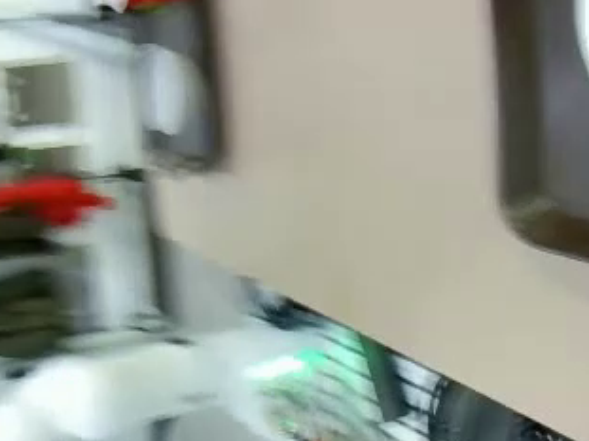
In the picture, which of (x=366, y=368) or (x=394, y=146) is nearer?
(x=394, y=146)

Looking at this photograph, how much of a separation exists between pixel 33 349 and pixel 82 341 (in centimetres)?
33.7

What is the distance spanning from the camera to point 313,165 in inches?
26.12

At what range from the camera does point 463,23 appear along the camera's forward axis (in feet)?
1.474

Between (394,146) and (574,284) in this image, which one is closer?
(574,284)

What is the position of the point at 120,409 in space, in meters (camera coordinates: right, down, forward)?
(-0.237, 0.257, 0.893)

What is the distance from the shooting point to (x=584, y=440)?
0.396 metres

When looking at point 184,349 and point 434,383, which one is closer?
point 434,383

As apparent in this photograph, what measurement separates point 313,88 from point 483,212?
23.8 centimetres

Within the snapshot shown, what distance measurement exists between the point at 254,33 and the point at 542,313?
1.463 ft

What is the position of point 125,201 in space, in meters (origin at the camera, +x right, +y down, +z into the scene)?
(-1.078, -0.131, 4.327)

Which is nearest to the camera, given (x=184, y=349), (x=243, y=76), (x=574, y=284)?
(x=574, y=284)

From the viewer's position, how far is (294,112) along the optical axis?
2.221 feet

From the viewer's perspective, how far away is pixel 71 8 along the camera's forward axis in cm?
383.5

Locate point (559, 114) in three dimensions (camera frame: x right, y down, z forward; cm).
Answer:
(15.7, -6.5, 38.7)

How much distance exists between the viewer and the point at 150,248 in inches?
175.55

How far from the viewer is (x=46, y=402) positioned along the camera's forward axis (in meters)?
0.848

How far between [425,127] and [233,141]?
1.169 feet

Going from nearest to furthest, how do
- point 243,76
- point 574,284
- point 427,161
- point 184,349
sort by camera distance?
point 574,284 → point 427,161 → point 243,76 → point 184,349

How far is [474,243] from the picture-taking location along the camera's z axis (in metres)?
0.475

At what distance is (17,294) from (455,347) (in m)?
4.038

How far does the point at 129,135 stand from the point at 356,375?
3.627 metres

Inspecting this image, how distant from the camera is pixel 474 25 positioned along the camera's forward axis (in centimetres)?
44.1
